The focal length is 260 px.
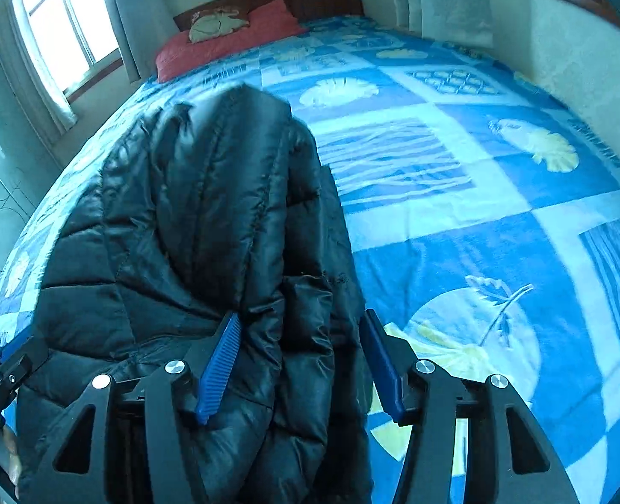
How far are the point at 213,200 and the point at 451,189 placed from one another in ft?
0.670

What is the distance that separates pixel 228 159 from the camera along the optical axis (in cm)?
13.3

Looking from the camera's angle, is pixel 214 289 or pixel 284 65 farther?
pixel 284 65

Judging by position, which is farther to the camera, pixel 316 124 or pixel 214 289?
pixel 316 124

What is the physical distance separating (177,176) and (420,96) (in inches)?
14.85

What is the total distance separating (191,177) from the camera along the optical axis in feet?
0.431

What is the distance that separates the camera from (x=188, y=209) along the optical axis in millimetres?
132

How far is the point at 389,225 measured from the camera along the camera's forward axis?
0.685ft

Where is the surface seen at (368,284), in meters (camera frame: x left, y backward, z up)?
(-0.042, -0.183, -0.023)

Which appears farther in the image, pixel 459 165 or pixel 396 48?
pixel 396 48

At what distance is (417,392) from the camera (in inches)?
2.58

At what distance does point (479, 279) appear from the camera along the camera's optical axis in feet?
0.539

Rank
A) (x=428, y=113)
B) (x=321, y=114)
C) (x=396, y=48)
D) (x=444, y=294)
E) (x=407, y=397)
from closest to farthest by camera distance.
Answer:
1. (x=407, y=397)
2. (x=444, y=294)
3. (x=428, y=113)
4. (x=321, y=114)
5. (x=396, y=48)

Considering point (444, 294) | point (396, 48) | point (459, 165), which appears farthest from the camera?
point (396, 48)

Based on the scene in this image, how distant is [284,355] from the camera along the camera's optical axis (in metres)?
0.125

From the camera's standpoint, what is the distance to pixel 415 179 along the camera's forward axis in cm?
23.1

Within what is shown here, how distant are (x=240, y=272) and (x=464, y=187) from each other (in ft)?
0.699

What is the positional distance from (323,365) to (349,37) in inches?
42.68

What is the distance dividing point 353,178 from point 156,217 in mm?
181

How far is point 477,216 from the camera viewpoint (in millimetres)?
193

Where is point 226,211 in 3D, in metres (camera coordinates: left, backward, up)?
(0.042, -0.129, 0.021)

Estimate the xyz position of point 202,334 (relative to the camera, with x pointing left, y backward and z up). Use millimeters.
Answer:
(59, -132, -46)

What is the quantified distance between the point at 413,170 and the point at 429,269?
4.38 inches
